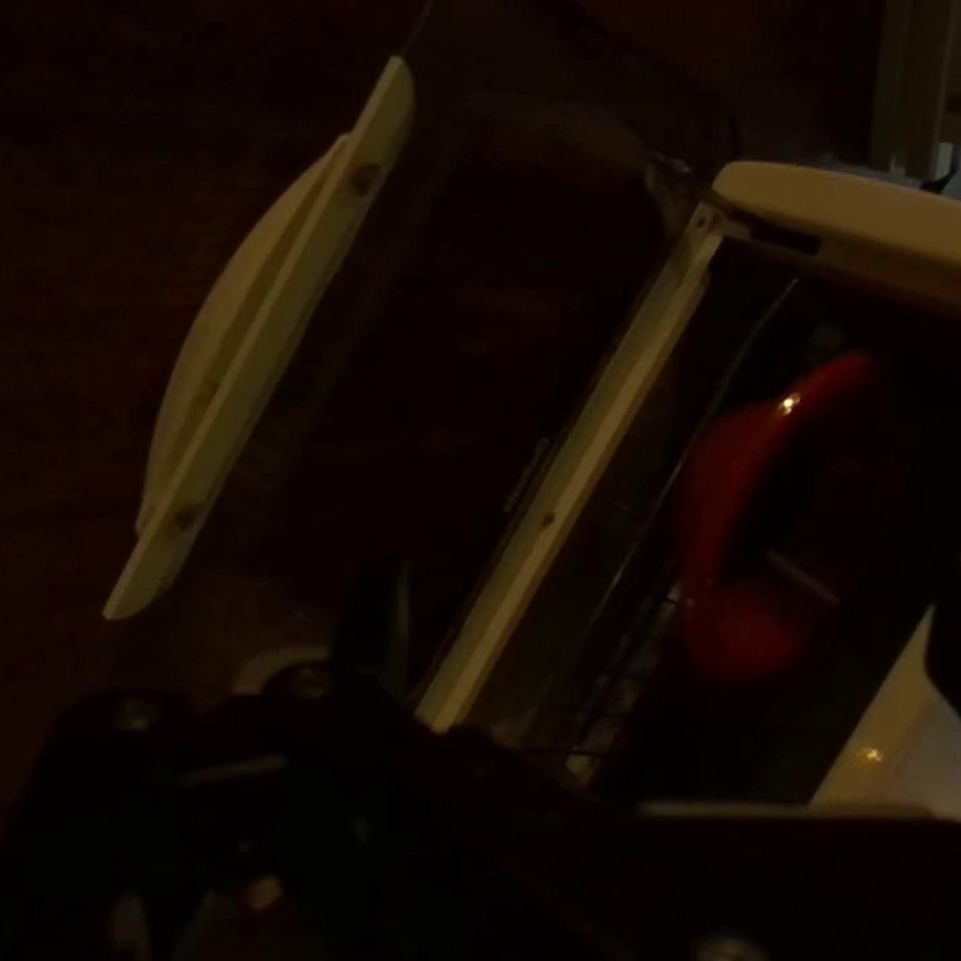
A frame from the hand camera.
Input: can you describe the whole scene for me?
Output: it's a very dim view of what looks like a cream-colored toaster oven with its door open, with a long pale handle over on the left. a shiny red curved object sits on the right near a wire rack, and there's a white object in the lower right. dark gripper parts fill the bottom left, and the surface around is dark brown.
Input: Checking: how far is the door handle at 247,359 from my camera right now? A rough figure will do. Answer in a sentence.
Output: The range from the camera to the door handle at 247,359 is 30 cm.
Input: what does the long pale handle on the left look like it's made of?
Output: cream-colored plastic
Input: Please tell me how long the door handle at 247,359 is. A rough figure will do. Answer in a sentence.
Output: A ruler laid along the door handle at 247,359 would read about 20 cm.
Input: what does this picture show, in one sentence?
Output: a dark close-up of what seems to be an open toaster oven with a glossy red object on the right and part of a black gripper at the bottom.
